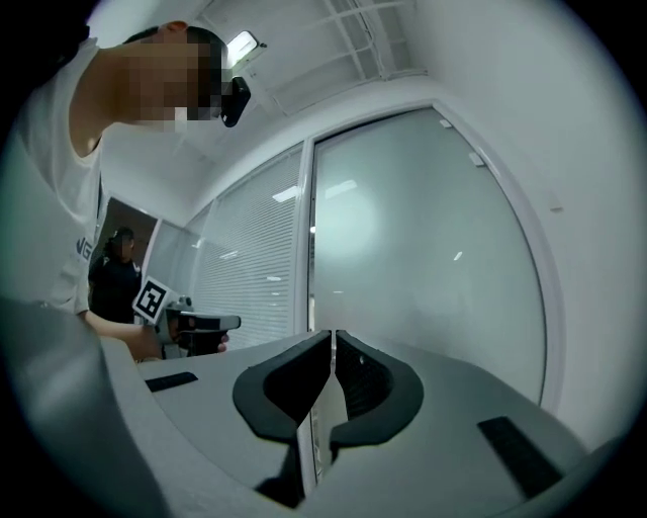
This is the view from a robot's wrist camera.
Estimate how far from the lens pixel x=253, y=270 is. about 76.9 centimeters
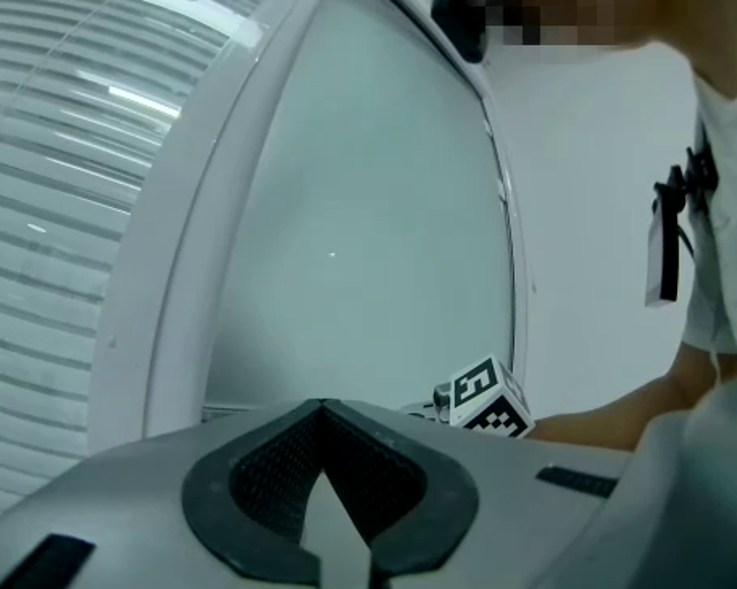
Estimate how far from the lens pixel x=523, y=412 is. about 22.0 centimeters
